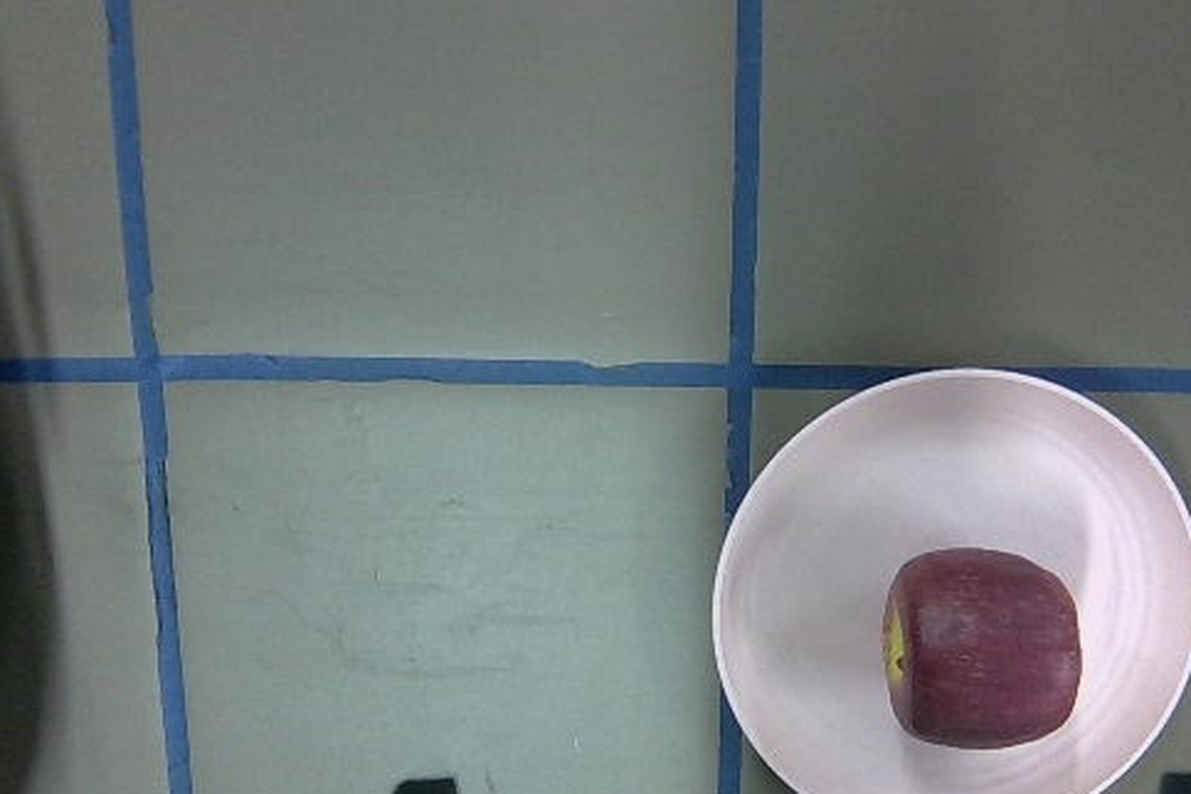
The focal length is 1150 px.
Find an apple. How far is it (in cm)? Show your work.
Position in the image: (980, 622)
Endpoints: (982, 551), (982, 748)
Apparent size = 748 − 551 = 197 px
Real size ≈ 7.2 cm
Depth = focal length × real size / apparent size = 1150 × 7.2 / 197 = 42.0 cm
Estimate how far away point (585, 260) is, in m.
0.457
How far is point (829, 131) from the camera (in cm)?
44.8
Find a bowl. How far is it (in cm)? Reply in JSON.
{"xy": [940, 457], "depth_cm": 47.2}
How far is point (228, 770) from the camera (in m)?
0.501
